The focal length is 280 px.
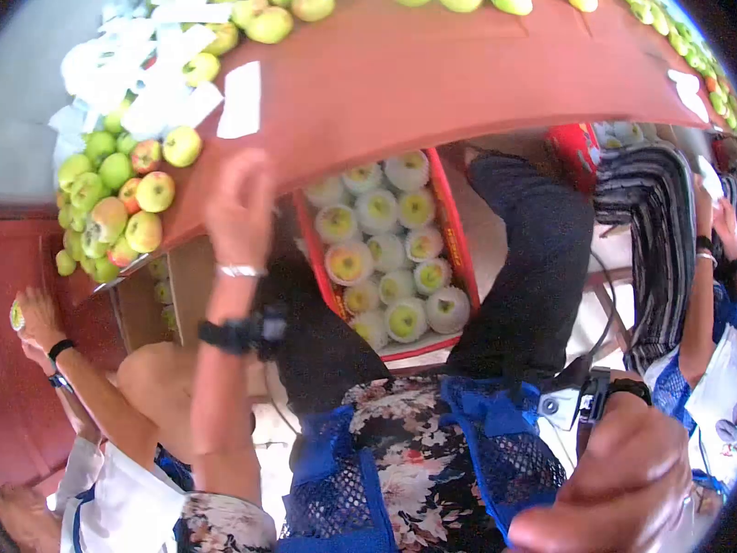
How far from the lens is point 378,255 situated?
55.2 cm

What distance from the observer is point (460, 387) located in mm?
317

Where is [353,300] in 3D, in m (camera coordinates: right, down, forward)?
(-0.030, 0.048, 0.568)

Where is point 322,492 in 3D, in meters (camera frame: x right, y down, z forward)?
(-0.039, 0.197, 0.200)

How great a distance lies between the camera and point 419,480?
0.610ft

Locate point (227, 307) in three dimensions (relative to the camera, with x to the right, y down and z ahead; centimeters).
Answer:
(-13.0, 2.8, 23.9)

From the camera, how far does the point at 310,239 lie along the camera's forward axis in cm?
50.4

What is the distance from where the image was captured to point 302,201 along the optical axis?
501 mm

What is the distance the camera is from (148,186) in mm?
295

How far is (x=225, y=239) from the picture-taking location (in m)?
0.236

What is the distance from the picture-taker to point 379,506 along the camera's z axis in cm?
17.0

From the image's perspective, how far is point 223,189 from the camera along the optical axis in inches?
9.03
